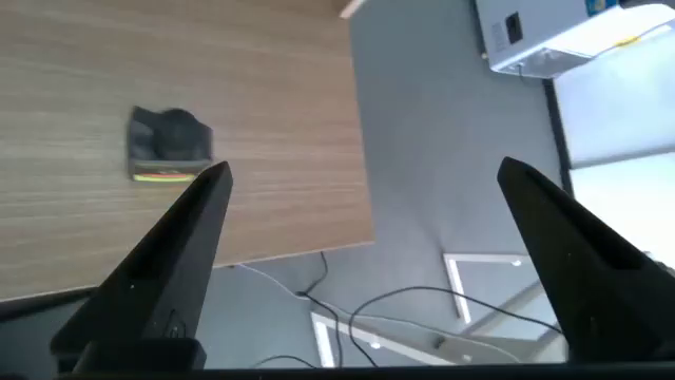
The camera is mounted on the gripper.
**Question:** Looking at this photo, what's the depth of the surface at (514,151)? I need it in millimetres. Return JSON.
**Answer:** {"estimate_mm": 2023}

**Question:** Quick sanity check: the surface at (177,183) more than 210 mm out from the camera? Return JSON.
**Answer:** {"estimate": true}

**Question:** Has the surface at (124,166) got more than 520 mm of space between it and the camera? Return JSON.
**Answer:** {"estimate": false}

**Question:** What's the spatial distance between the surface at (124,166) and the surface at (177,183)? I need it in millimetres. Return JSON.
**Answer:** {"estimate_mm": 50}

